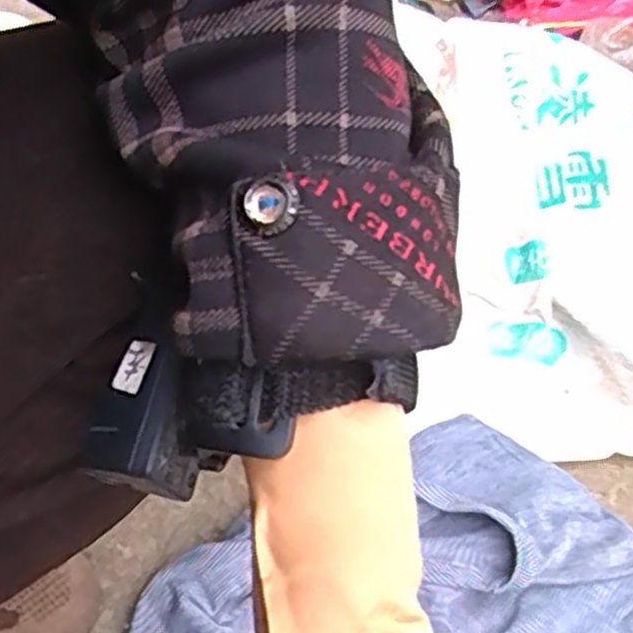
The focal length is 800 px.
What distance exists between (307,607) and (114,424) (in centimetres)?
8.6

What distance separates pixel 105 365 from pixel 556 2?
1.293 meters

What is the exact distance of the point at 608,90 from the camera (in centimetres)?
82.0

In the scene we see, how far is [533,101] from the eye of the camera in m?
0.793

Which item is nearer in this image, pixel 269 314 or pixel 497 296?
pixel 269 314

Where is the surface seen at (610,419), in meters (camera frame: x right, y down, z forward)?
(0.249, 0.087, 0.684)

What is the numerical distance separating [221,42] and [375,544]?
0.410 ft

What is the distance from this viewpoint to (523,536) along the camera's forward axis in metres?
0.512

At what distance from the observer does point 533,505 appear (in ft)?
1.794

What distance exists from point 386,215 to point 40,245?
5.05 inches

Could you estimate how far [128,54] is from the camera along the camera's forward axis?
0.231m

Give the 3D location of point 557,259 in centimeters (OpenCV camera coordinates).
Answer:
(20.2, -4.8, 67.2)

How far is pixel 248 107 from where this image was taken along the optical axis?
19.9 centimetres

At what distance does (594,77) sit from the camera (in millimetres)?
819

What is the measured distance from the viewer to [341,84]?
0.200 metres

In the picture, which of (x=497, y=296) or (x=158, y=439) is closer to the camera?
(x=158, y=439)

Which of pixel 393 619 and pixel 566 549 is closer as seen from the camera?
pixel 393 619

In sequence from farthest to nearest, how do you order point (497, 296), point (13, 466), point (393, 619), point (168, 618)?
point (497, 296) > point (168, 618) > point (13, 466) > point (393, 619)

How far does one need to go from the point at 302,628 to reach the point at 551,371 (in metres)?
0.532

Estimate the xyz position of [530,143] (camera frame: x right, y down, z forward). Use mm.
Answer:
(210, -170, 785)

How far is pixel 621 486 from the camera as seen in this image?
663mm

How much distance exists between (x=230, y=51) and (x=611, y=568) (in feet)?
1.510

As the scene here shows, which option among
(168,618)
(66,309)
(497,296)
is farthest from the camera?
(497,296)
